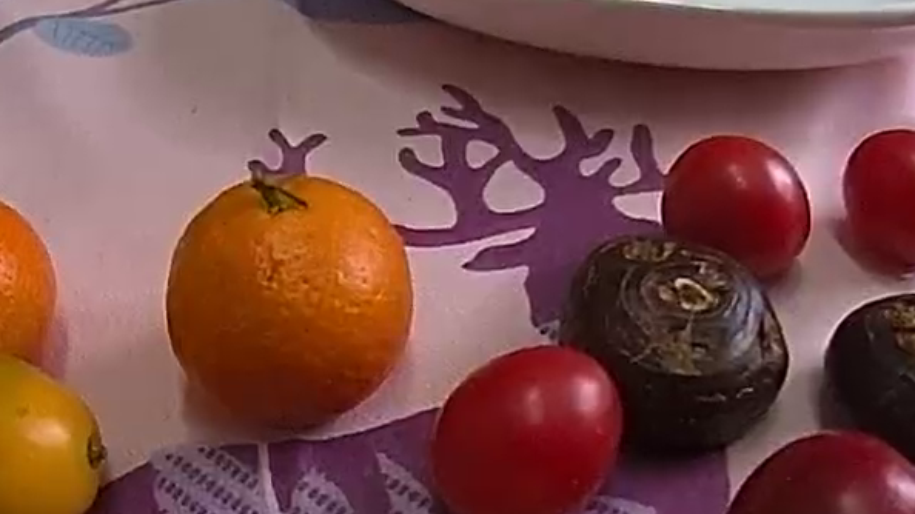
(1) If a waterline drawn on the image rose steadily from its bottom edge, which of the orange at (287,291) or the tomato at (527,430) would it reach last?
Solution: the orange
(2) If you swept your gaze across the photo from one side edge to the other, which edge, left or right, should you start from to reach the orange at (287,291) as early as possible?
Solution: left
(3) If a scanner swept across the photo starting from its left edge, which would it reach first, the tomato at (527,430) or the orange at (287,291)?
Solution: the orange
